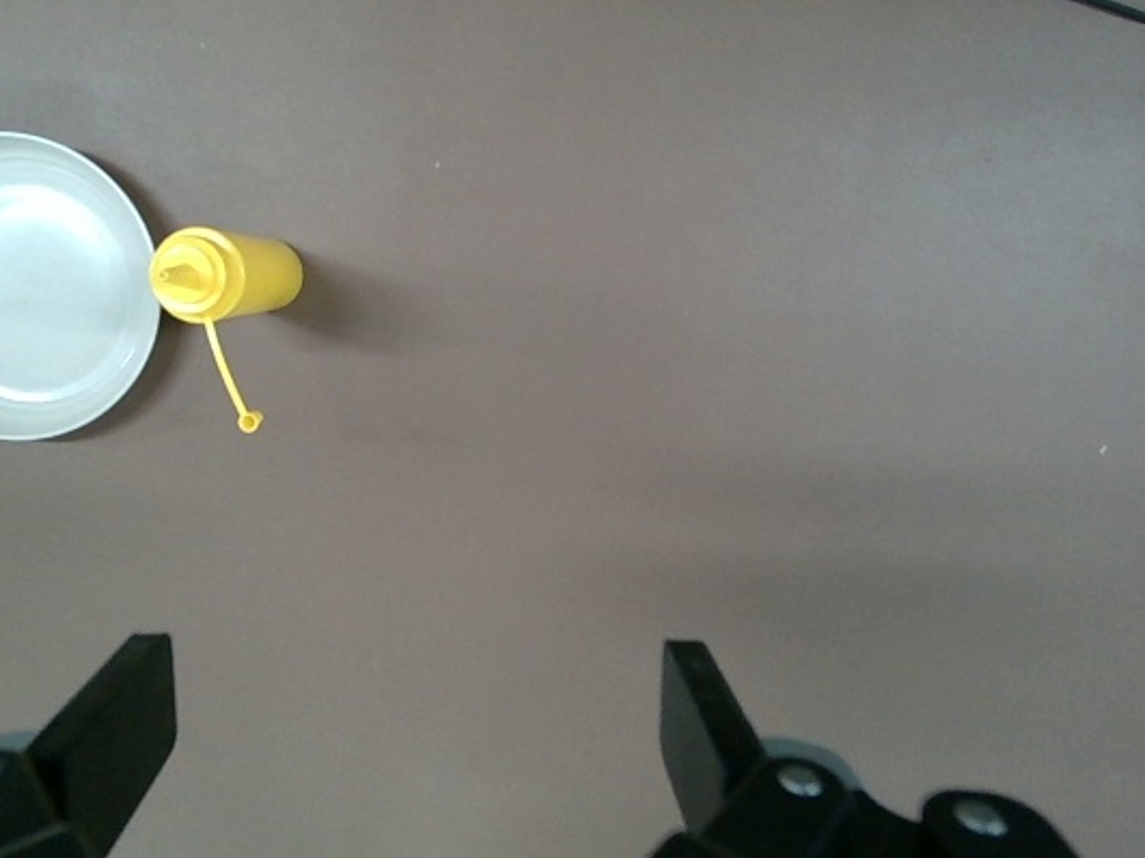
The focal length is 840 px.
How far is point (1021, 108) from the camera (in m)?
0.530
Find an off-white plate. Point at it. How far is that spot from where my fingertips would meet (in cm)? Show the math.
Where the fingertips would meet: at (424, 658), depth ≈ 16.4 cm
Off-white plate: at (3, 259), depth ≈ 54.9 cm
Ahead = object depth - fingertip depth = 54.9 - 16.4 = 38.5 cm
Right of the fingertips ≈ -30.5 cm
Down from the fingertips ≈ -12.3 cm
Straight-line distance = sqrt(ahead^2 + right^2 + down^2) = sqrt(38.5^2 + (-30.5)^2 + (-12.3)^2) = 50.6 cm
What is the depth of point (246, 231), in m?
0.550
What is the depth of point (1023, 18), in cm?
52.4
